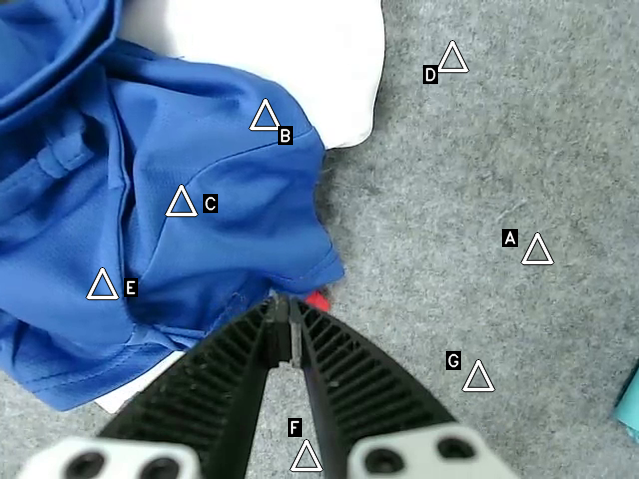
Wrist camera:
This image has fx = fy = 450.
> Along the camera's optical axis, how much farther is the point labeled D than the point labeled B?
approx. 2.7 inches
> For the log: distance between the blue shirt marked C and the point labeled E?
approx. 1.6 inches
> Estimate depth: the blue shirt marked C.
approx. 6.8 inches
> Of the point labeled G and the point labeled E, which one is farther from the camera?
the point labeled G
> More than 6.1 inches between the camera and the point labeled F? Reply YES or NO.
YES
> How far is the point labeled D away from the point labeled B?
approx. 4.9 inches
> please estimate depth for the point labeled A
approx. 10.1 inches
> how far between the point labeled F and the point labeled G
approx. 4.6 inches
